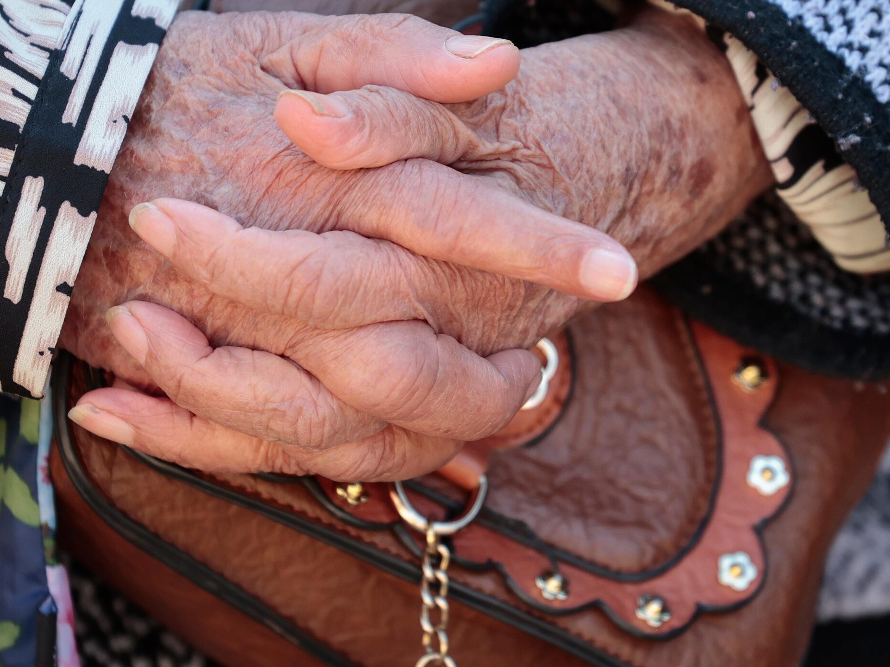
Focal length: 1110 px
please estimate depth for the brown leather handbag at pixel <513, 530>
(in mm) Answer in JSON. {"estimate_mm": 301}
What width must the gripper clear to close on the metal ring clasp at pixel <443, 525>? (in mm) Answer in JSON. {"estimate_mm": 22}
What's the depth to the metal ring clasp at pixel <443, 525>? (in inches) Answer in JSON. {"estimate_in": 11.3}
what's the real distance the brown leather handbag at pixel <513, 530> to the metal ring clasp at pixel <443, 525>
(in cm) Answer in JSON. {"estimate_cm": 2.4}
